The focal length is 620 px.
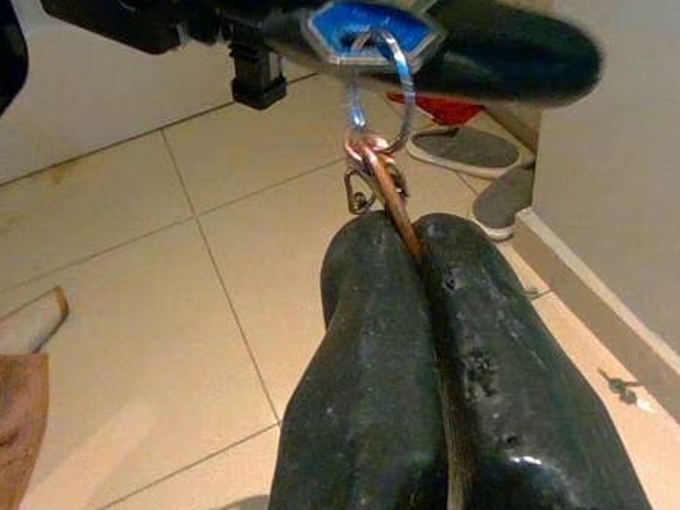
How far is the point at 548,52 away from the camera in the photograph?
10.5 cm

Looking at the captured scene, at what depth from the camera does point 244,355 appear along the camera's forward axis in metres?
1.064

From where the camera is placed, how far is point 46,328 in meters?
1.205

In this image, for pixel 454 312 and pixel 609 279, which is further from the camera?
pixel 609 279

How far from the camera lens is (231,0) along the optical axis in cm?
11.9

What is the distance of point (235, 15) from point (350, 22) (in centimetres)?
2.3

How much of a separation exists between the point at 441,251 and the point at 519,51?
46 millimetres

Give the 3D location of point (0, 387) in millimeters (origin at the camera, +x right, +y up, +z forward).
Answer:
(-587, -227, 1113)

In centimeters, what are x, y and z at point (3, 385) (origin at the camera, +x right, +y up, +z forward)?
(-58.4, -22.5, 111.5)

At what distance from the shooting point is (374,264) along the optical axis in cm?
7.8

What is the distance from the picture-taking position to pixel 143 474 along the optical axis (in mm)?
965

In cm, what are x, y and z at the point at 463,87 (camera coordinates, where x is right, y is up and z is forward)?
(2.2, 3.1, 11.0)

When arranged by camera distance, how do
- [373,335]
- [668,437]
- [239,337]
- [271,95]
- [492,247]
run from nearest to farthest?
1. [373,335]
2. [492,247]
3. [271,95]
4. [668,437]
5. [239,337]

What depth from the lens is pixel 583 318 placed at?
0.971 metres

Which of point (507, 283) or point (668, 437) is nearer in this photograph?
point (507, 283)

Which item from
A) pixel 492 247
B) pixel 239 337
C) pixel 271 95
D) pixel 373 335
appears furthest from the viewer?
pixel 239 337

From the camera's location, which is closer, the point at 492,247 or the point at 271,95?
the point at 492,247

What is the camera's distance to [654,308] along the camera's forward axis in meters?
0.829

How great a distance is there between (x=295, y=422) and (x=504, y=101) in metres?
0.073

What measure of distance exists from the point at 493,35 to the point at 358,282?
0.192 feet

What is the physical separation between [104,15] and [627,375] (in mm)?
948

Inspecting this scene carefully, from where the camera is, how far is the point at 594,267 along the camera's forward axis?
3.031 ft

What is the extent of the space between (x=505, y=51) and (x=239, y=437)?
3.038 ft
